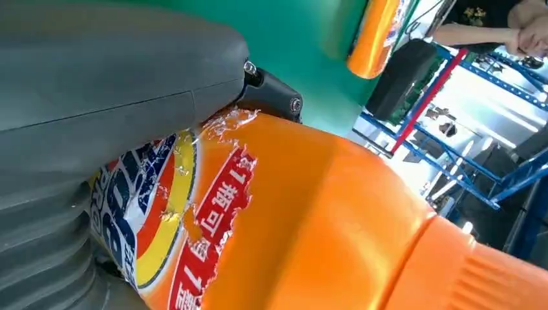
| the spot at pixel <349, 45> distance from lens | 24.0 inches |
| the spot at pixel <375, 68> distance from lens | 23.6 inches |
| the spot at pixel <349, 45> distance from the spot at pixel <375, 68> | 2.9 inches |
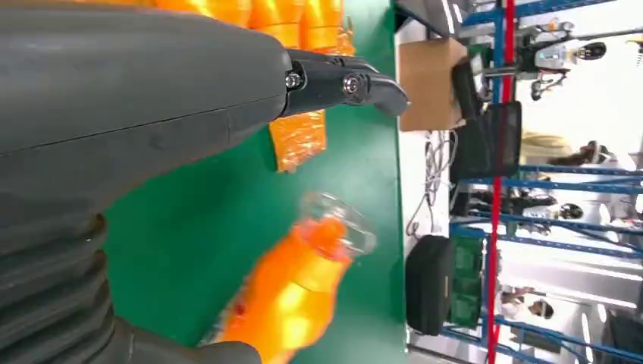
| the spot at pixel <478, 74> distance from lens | 31.9 inches |
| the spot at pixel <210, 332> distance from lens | 15.1 inches |
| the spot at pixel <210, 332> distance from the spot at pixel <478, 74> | 31.7 inches |
